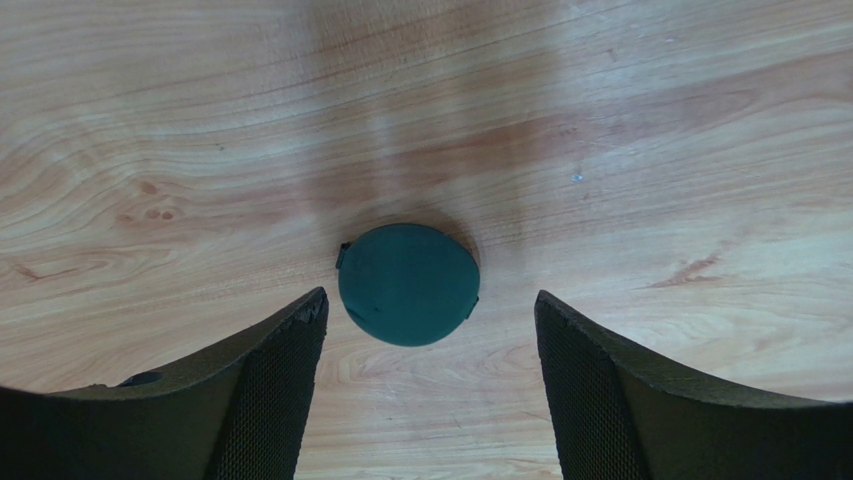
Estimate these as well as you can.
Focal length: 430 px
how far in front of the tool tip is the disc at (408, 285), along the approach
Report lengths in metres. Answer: Around 0.008 m to go.
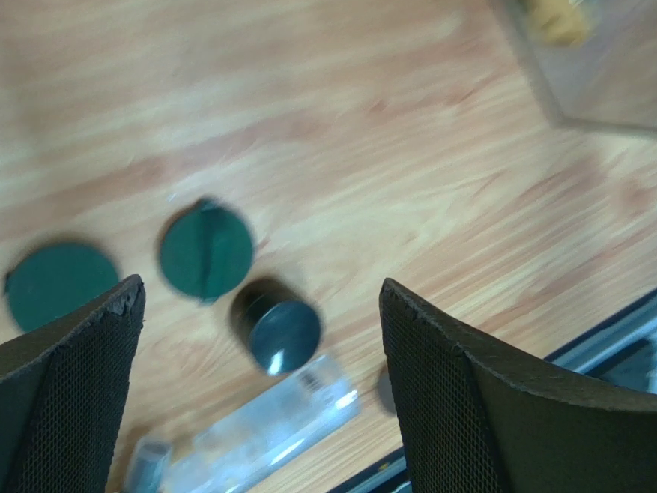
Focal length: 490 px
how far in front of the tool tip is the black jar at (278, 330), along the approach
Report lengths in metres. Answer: Around 0.042 m to go.
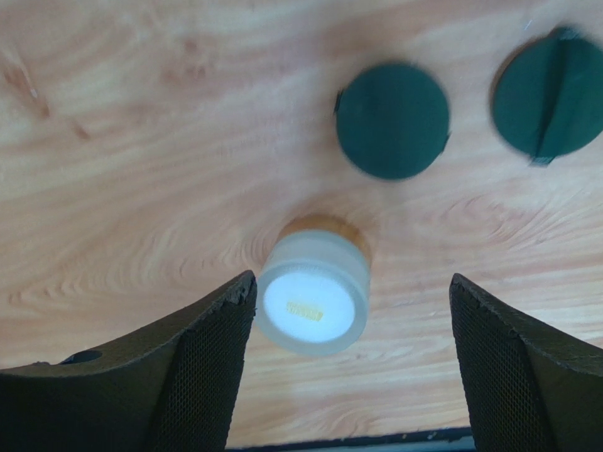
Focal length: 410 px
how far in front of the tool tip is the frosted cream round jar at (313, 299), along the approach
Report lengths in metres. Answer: Around 0.015 m to go.
